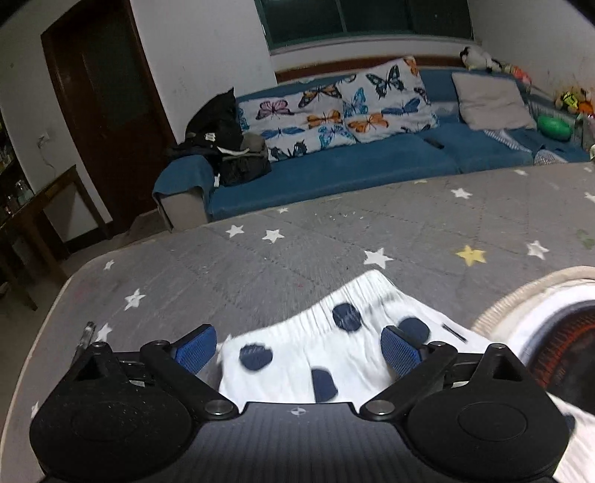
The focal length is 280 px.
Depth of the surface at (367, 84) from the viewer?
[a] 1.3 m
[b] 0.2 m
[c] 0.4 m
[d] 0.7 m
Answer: a
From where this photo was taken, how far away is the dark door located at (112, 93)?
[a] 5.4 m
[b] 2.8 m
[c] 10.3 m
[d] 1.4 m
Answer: d
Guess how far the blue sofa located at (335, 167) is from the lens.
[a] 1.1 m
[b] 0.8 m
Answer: a
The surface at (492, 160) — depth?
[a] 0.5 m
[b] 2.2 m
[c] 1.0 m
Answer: c
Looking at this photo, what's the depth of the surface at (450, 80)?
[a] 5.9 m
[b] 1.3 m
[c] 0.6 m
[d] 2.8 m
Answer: b
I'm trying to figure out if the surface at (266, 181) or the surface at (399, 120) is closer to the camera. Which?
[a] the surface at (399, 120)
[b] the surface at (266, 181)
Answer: b
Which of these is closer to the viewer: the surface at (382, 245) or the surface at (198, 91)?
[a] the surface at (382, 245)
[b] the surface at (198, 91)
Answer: a
